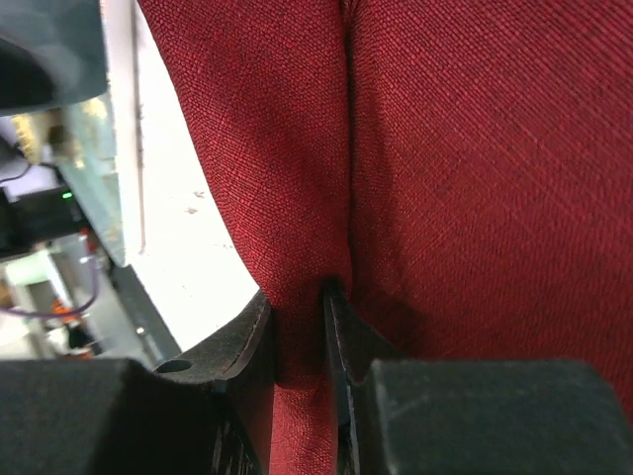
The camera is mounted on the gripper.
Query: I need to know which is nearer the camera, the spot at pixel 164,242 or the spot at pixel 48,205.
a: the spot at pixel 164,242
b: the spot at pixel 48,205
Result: a
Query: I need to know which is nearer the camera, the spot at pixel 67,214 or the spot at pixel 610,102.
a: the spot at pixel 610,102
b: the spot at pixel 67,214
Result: a
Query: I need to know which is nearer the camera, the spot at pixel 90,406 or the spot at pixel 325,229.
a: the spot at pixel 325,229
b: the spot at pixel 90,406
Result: b
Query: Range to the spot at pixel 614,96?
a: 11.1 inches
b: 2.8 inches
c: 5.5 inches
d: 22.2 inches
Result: b
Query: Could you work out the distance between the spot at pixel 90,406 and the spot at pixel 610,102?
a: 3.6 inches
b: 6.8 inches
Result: a
